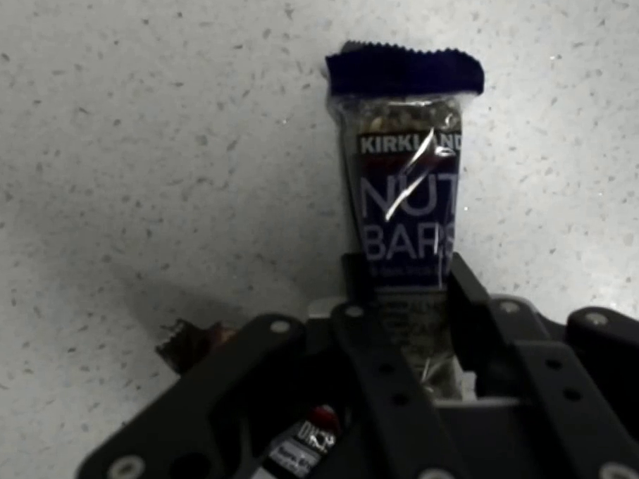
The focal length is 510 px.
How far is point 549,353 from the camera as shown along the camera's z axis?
0.101m

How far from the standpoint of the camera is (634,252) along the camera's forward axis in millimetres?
174

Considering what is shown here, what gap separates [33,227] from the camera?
0.172m

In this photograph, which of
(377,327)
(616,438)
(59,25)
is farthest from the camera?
(59,25)

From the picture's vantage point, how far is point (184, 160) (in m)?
0.168

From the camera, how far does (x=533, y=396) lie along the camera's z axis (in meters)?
0.091

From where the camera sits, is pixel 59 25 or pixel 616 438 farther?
pixel 59 25

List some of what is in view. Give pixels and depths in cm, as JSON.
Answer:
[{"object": "nut bar", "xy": [410, 188], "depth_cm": 14.3}]

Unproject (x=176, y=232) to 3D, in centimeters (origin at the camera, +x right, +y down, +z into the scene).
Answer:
(-4.8, -0.2, 17.2)

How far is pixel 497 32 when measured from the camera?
0.162m

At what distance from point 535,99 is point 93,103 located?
0.142m

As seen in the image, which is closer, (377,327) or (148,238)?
(377,327)

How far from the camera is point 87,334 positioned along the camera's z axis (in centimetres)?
17.9

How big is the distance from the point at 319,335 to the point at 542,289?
90 millimetres

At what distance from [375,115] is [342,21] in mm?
40

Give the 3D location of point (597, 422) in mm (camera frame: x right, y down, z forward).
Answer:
(43, 29, 81)

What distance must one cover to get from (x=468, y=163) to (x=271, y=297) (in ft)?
0.261

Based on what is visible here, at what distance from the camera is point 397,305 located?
0.150m
